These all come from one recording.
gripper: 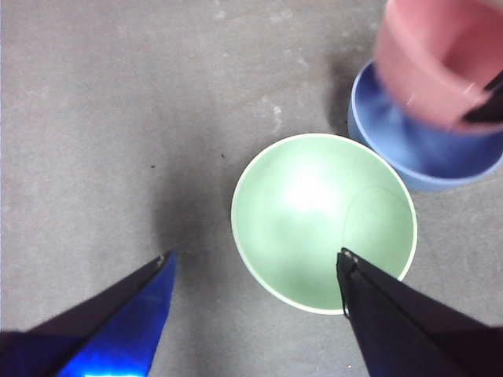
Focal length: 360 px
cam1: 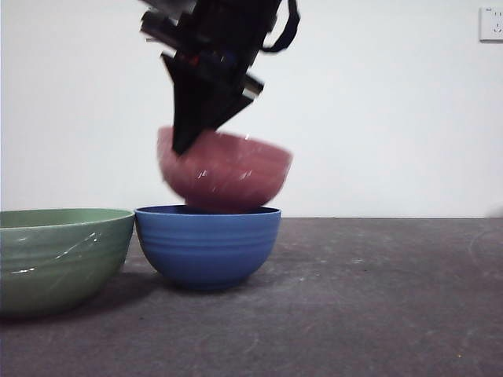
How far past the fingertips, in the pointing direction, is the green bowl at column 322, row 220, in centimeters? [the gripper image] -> About 21.0 cm along the axis.
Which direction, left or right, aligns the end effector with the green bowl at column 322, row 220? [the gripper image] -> Right, judging by the image.
